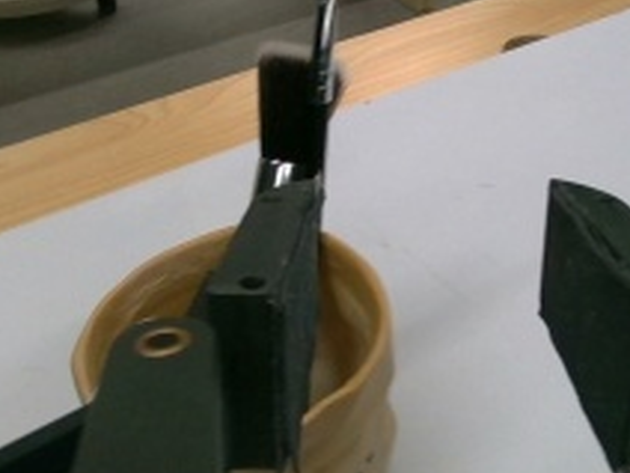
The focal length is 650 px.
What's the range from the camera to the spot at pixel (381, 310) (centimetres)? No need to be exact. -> 16
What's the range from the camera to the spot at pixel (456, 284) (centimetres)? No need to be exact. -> 27
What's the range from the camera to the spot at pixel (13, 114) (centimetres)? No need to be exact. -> 147
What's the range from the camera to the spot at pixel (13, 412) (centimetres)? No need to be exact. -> 24
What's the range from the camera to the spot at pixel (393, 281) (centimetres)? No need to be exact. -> 27
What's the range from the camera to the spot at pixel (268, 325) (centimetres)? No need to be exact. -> 8
